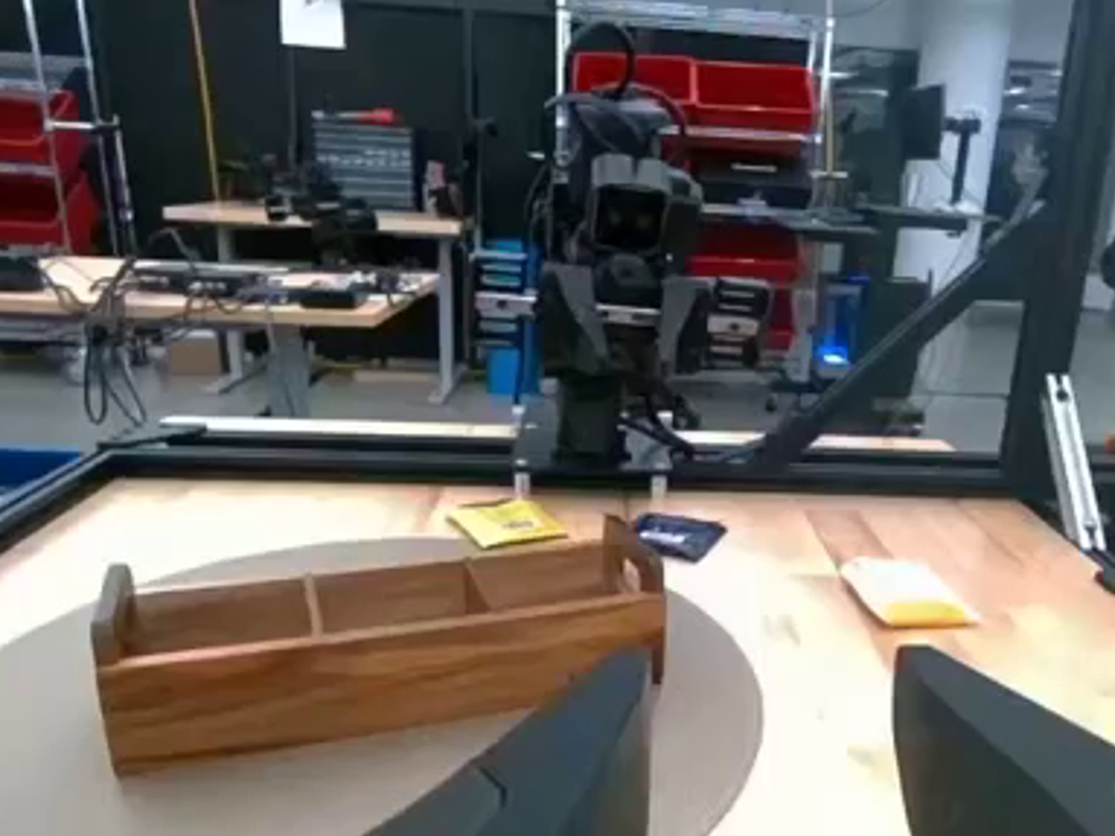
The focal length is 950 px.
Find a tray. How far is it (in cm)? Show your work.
Position in the image: (365, 653)
Opposite edges: (98, 674), (661, 603)
Size in pixels = √((661 - 98)² + (674 - 603)²) = 567 px
Physical size ≈ 23.6 cm
Depth = focal length × physical size / size in pixels = 950 × 23.6 / 567 = 39.5 cm
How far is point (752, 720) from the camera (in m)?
0.45
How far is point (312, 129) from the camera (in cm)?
374.0
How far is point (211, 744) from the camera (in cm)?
38.8
